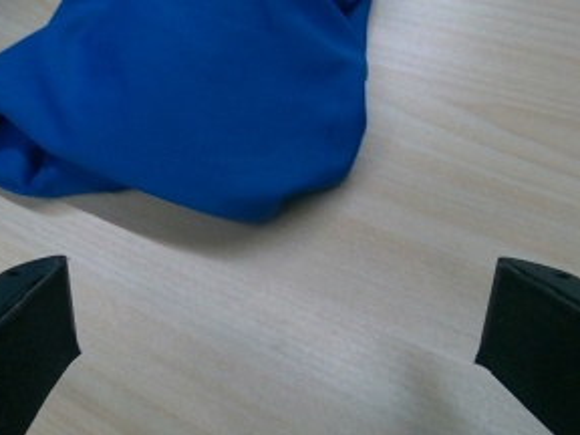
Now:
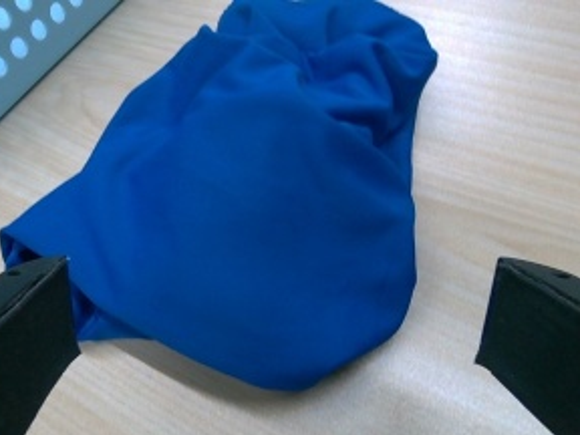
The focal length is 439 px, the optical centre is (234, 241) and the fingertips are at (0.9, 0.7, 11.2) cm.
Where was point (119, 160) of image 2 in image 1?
[70, 25]
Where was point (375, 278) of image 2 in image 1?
[325, 120]
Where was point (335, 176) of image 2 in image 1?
[287, 21]
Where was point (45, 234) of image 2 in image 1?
out of view
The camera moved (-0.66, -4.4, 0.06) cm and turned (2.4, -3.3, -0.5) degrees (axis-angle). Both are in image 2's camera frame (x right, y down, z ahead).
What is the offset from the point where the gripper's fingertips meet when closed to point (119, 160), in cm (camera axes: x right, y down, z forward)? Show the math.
Match in image 1: (70, 25)
Lens distortion: small
Without the rotation = (70, 25) rotated by (-2.4, 3.3, 0.5) degrees = (103, 50)
Disparity in y = 50 − 160 = -110 px
Pixels from centre = 50 − 241 = -191 px
Depth = (focal length × move down − pixels from centre × move ahead) ÷ disparity = (439 × (-4.4) − (-191) × 0.06) ÷ (-110) = (-1931.6 − (-11.46)) ÷ (-110) = -1920.14 ÷ (-110) = 17.5 cm
Right of the camera = (x − centre x) × depth ÷ focal length = (119 − 234) × 17.5 ÷ 439 = -4.6 cm
Down from the camera = (y − centre y) × depth ÷ focal length = (160 − 241) × 17.5 ÷ 439 = -3.2 cm
From the fingertips = (right, down, depth) − fingertips = (-4.6, -3.2, 17.5) − (0.9, 0.7, 11.2) = (-5.5, -3.9, 6.3) cm
Between the fingers? no
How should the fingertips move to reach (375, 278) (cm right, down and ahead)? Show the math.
Match in image 1: (325, 120)
Lens distortion: small
Without the rotation = (325, 120) rotated by (-2.4, 3.3, 0.5) degrees = (352, 139)
Disparity in y = 139 − 278 = -139 px
Pixels from centre = 139 − 241 = -102 px
Depth = (focal length × move down − pixels from centre × move ahead) ÷ disparity = (439 × (-4.4) − (-102) × 0.06) ÷ (-139) = (-1931.6 − (-6.12)) ÷ (-139) = -1925.48 ÷ (-139) = 13.9 cm
Right of the camera = (x − centre x) × depth ÷ focal length = (375 − 234) × 13.9 ÷ 439 = 4.5 cm
Down from the camera = (y − centre y) × depth ÷ focal length = (278 − 241) × 13.9 ÷ 439 = 1.2 cm
From the fingertips = (right, down, depth) − fingertips = (4.5, 1.2, 13.9) − (0.9, 0.7, 11.2) = (3.6, 0.5, 2.7) cm
Between the fingers? no
